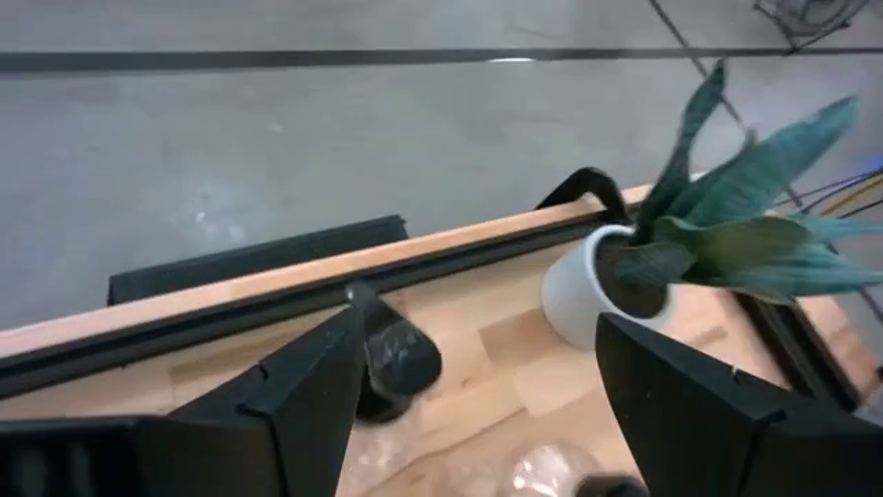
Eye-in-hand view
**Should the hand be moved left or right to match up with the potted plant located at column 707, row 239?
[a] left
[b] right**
b

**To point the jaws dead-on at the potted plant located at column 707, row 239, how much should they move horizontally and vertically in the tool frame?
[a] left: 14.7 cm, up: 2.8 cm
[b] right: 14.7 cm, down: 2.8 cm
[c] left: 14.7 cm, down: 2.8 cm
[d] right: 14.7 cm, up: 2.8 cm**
b

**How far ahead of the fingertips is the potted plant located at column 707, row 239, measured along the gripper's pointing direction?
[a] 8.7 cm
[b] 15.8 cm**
b

